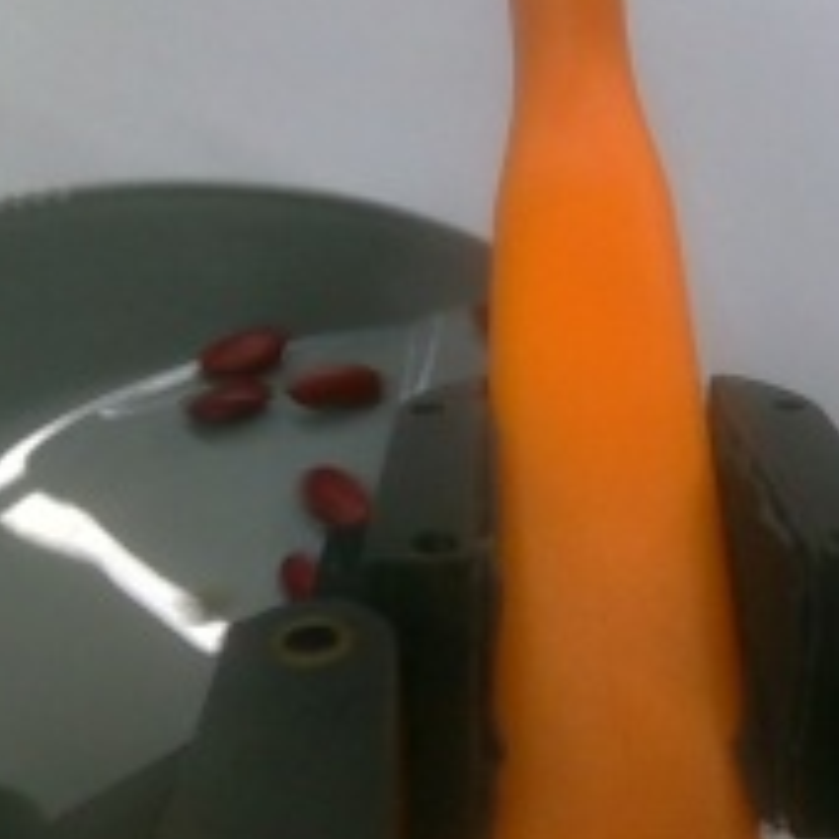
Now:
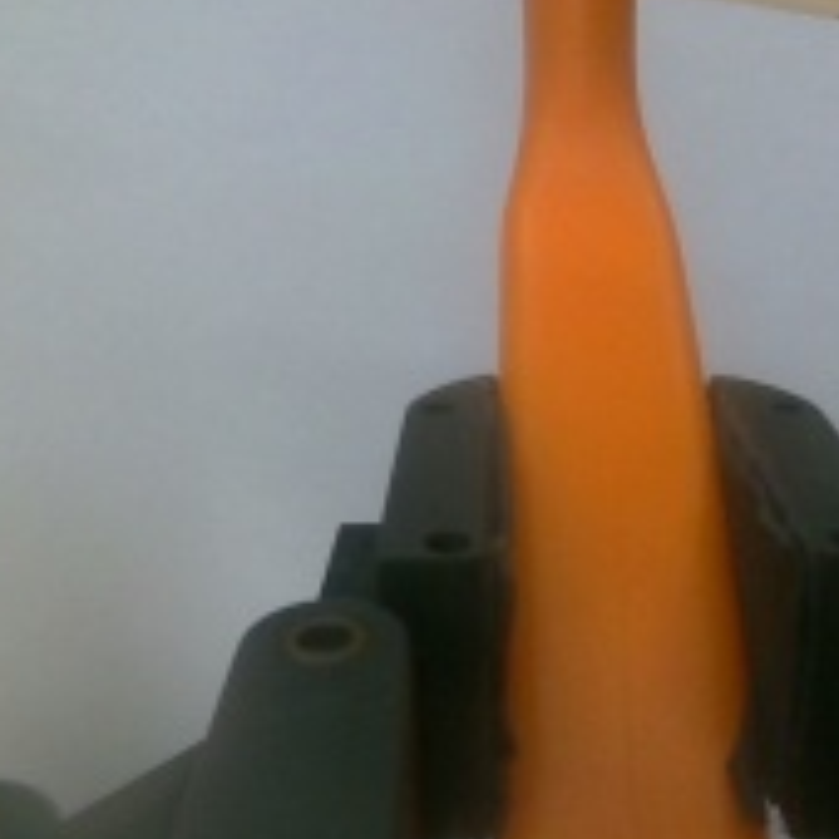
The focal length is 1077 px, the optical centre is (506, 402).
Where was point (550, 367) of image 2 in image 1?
moved
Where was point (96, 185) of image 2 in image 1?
out of view
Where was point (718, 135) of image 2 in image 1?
out of view
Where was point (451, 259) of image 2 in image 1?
out of view
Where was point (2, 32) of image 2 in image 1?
out of view
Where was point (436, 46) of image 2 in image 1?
out of view
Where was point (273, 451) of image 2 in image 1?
out of view
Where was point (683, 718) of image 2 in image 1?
moved
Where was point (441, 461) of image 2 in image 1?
on the gripper
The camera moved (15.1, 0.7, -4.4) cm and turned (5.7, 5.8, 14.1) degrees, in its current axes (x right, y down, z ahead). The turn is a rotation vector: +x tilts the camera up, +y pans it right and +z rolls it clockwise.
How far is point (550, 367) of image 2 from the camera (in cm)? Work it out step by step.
Same point in image 1: it moved, so can't triangulate
Depth by eye ≈ 11.5 cm
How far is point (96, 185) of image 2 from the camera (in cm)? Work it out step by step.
Same point in image 1: out of view, so can't triangulate
Depth by eye ≈ 29.9 cm
